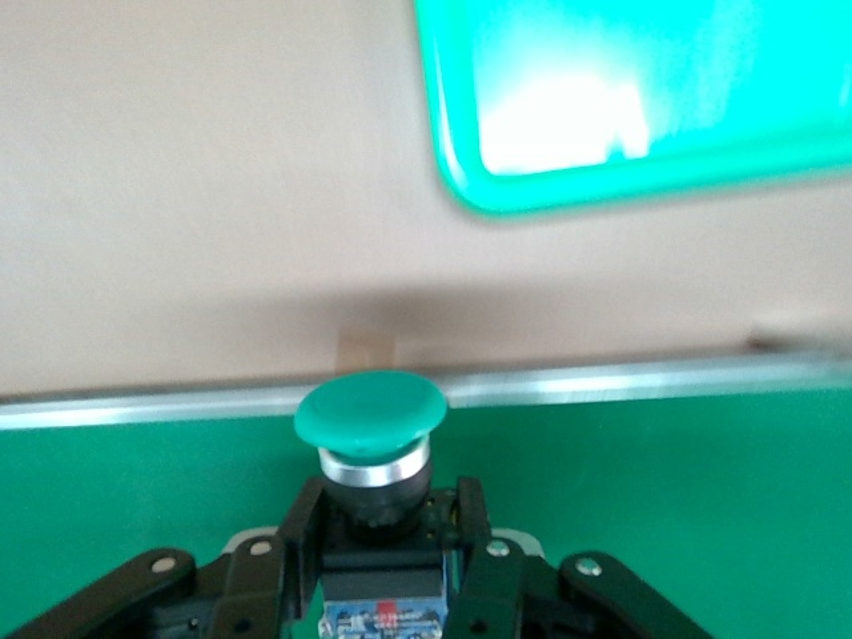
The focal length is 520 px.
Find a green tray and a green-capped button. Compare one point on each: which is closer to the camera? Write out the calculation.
Green tray: at (578, 100), depth ~ 23.7 cm
Green-capped button: at (362, 416), depth ~ 13.2 cm
Depths: 13.2 < 23.7
Closer to the camera: green-capped button
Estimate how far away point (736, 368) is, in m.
0.198
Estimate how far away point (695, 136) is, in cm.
23.6
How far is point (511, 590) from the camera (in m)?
0.101
